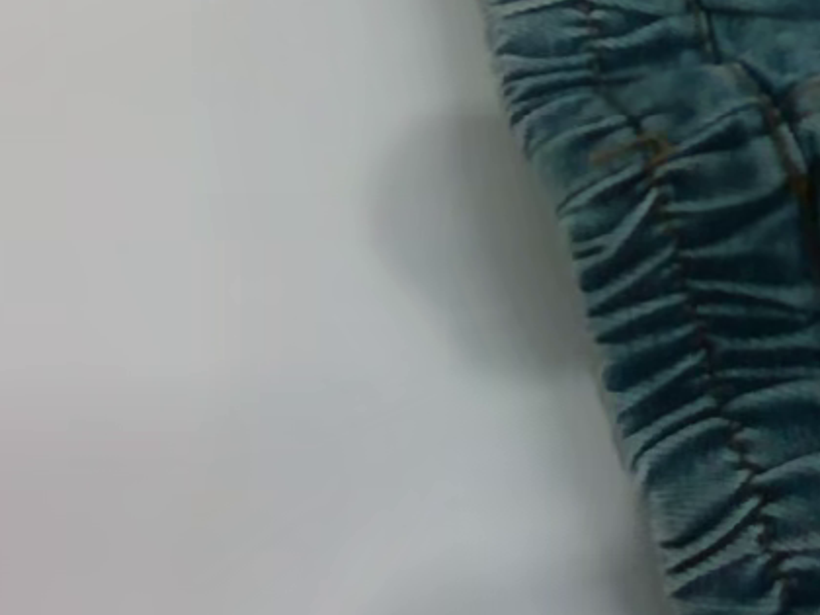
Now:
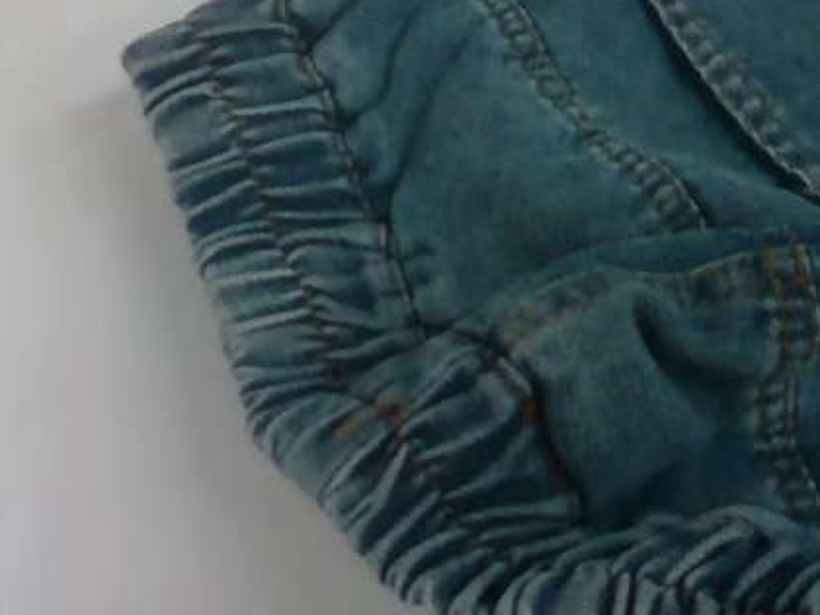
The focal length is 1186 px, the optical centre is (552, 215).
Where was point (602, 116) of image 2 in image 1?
out of view
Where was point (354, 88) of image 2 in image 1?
out of view
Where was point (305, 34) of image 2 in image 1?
out of view
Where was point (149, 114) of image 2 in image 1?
out of view
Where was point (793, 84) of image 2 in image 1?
out of view
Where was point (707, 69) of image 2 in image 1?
out of view
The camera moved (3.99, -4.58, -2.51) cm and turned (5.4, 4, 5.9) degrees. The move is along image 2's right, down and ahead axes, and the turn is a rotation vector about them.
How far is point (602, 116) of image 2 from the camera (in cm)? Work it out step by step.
Same point in image 1: out of view, so can't triangulate
Depth by eye ≈ 28.9 cm
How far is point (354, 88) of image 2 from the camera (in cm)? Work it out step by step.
Same point in image 1: out of view, so can't triangulate
Depth by eye ≈ 28.7 cm
